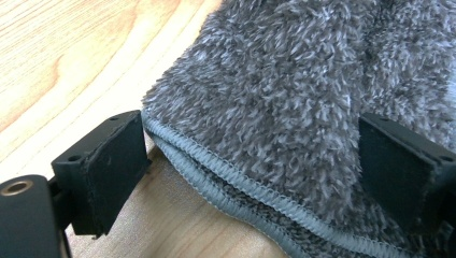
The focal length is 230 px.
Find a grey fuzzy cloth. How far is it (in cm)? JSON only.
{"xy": [294, 65], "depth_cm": 10.4}
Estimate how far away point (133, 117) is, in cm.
8.3
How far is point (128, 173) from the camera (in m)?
0.080
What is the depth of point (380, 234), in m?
0.084
